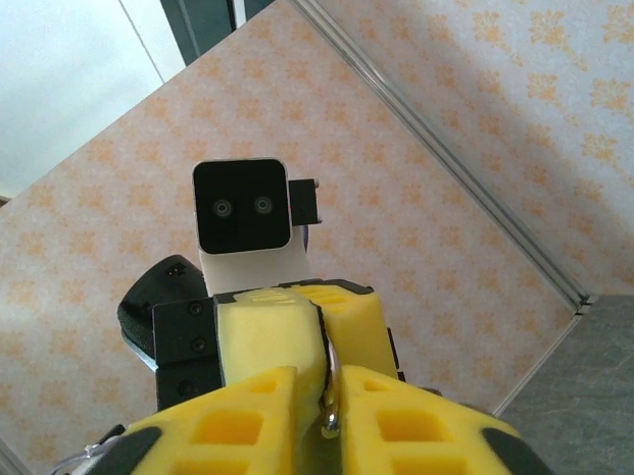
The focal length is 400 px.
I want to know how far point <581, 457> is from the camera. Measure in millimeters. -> 541 mm
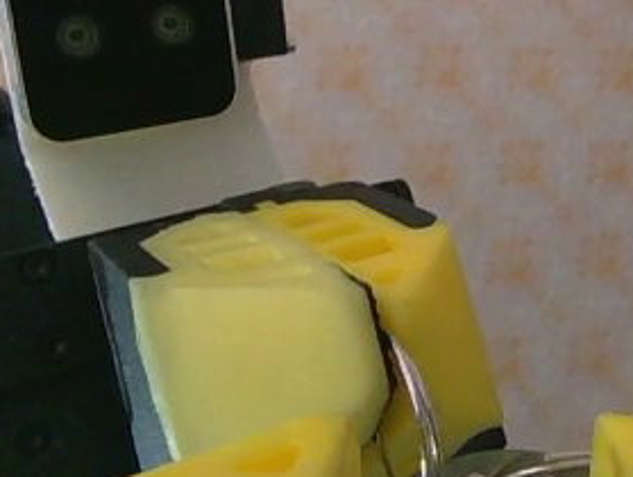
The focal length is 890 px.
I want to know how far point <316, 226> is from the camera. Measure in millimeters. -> 156 mm
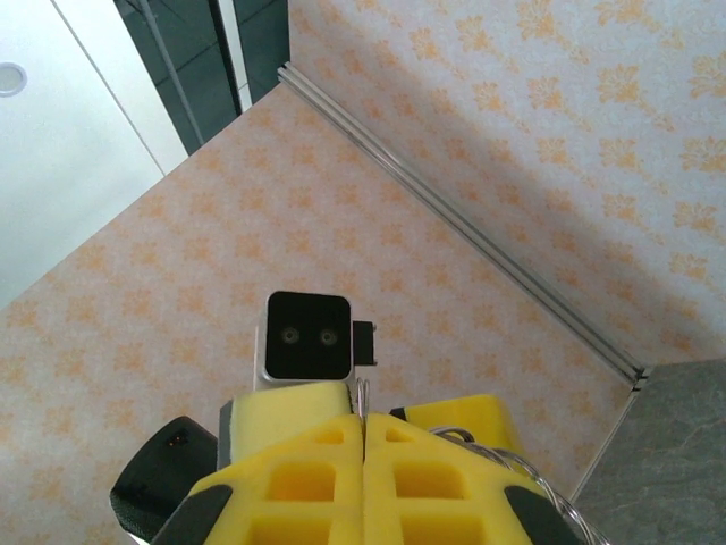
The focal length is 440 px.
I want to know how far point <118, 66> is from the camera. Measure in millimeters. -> 1989 mm
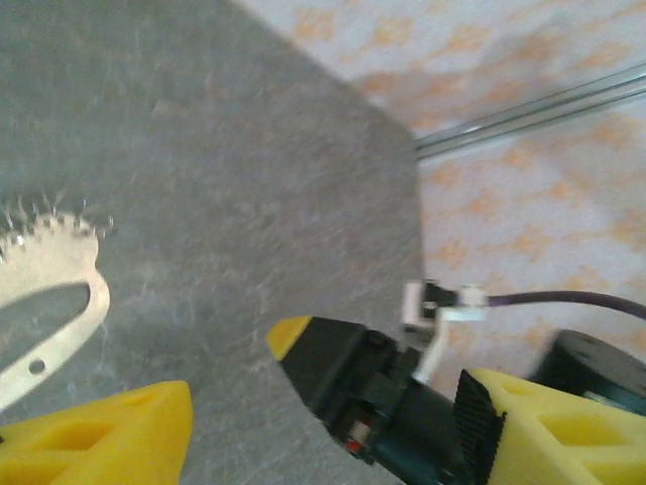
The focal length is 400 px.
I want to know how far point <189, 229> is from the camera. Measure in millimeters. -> 334 mm
